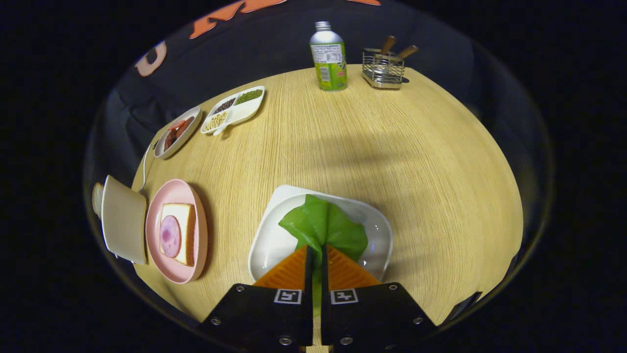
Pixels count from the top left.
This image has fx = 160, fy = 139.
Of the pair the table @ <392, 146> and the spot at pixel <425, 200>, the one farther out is the table @ <392, 146>.
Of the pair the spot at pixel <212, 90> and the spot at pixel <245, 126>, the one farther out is the spot at pixel <212, 90>.
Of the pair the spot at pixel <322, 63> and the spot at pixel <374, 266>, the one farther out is the spot at pixel <322, 63>.
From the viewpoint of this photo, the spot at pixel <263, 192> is 8 in away.
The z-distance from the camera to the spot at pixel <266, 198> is 8 in.
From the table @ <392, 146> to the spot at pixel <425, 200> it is 4 in.
